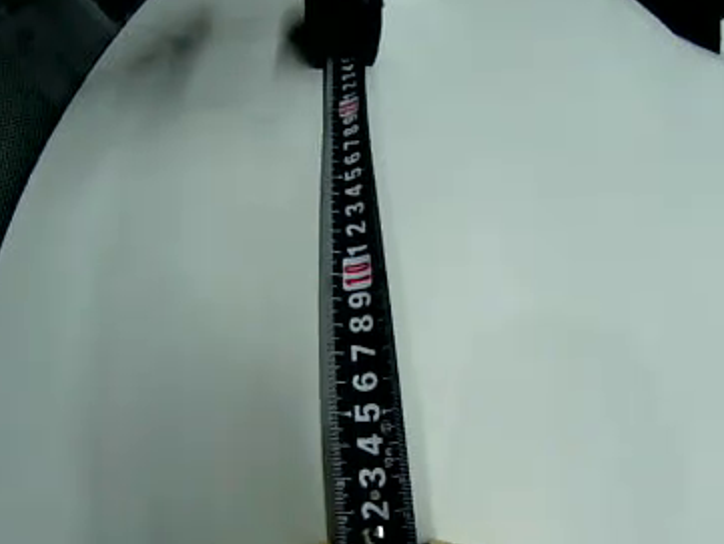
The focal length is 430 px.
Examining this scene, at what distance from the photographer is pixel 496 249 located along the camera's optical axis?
16.5 centimetres

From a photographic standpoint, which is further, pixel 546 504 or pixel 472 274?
pixel 472 274

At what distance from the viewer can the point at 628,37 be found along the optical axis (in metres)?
0.289

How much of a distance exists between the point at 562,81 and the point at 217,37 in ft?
0.791

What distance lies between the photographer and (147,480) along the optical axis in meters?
0.123

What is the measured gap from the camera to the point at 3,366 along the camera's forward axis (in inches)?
5.79

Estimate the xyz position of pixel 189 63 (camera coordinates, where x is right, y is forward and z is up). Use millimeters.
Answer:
(-118, 257, 151)

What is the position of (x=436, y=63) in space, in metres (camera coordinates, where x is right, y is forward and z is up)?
(0.044, 0.238, 0.130)

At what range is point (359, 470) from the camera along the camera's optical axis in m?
0.112

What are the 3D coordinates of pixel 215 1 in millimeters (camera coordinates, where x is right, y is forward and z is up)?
(-132, 322, 258)

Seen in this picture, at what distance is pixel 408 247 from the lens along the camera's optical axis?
0.167 metres

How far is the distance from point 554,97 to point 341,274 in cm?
17.6

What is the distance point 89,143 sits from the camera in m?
0.221

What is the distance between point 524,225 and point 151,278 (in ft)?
0.519

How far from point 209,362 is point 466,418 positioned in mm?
92

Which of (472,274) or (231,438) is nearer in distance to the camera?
(231,438)

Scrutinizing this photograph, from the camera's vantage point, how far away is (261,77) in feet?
0.774

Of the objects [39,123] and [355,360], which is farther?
[39,123]

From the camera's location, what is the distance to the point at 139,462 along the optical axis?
0.414ft

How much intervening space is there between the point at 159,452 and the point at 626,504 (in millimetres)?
168

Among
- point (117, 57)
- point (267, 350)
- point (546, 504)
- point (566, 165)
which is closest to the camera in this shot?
point (546, 504)

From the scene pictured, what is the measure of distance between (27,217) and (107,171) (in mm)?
60

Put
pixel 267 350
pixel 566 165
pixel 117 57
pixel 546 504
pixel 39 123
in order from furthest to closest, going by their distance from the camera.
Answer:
pixel 117 57
pixel 39 123
pixel 566 165
pixel 267 350
pixel 546 504
